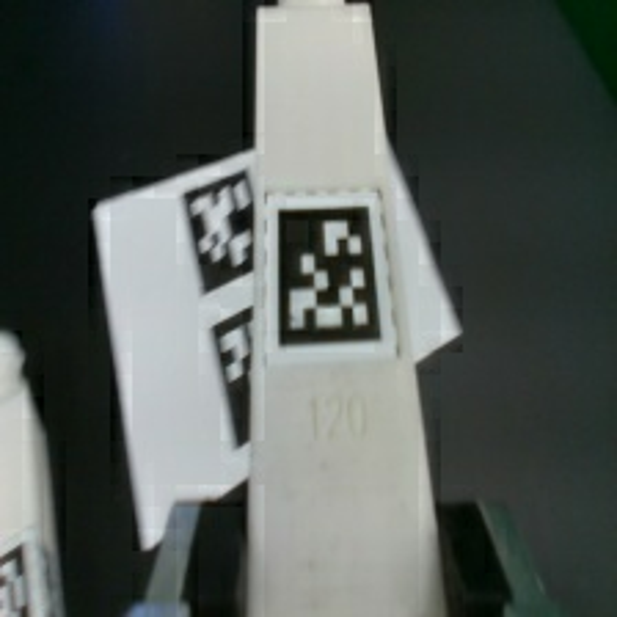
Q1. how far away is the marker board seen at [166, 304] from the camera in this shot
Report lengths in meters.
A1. Approximately 0.269 meters.

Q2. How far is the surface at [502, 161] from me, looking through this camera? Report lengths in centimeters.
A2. 36.7 centimeters from the camera.

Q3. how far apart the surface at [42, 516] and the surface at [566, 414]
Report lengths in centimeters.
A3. About 31.4 centimeters, straight-line.

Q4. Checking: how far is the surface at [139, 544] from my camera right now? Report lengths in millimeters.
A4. It's roughly 225 millimeters from the lens.

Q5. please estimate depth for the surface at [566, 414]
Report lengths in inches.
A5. It's about 11.7 inches away.

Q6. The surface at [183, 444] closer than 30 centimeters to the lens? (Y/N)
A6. Y

